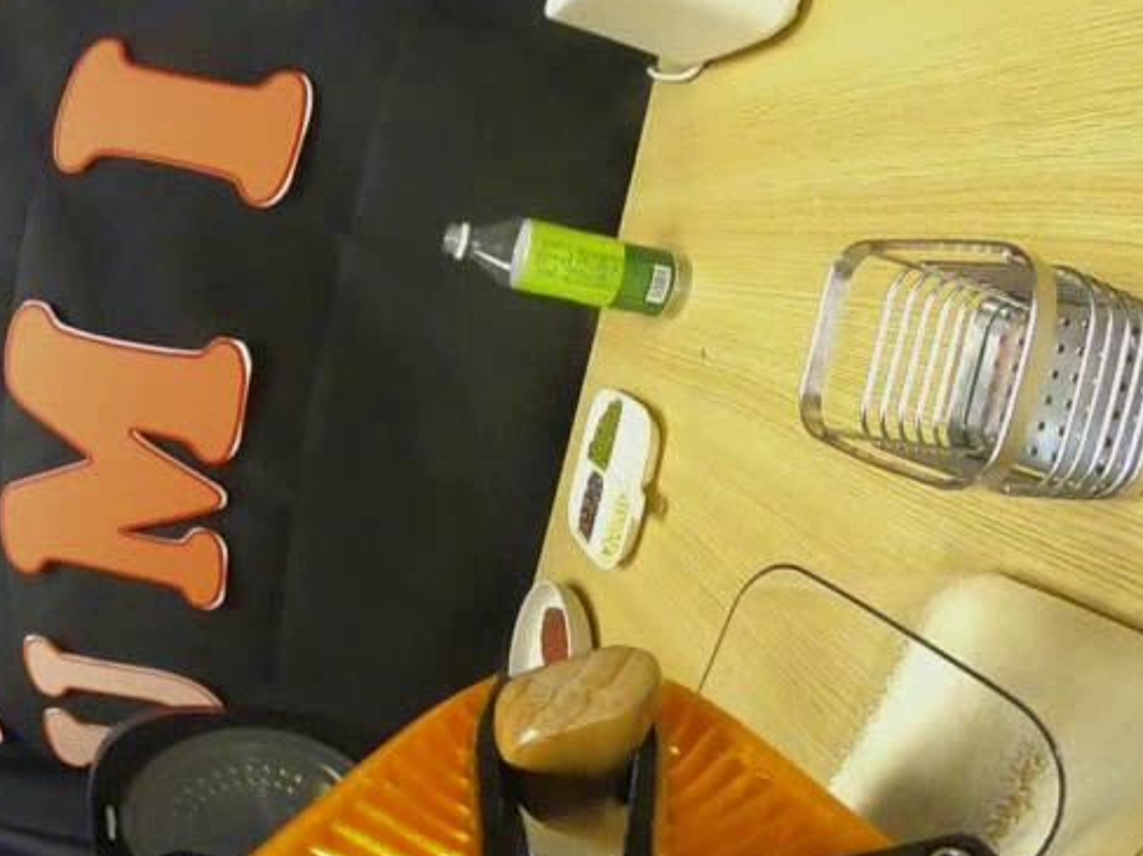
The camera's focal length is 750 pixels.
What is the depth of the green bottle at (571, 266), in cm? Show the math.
True size ≈ 19.1 cm
Edge pixels: (446, 236), (675, 291)
Size in the image = √((675 − 446)² + (291 − 236)²) = 236 px
Distance = focal length × true size / size in the image = 750 × 19.1 / 236 = 60.7 cm
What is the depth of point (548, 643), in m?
0.735
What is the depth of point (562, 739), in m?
0.103
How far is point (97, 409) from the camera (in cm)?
74.1
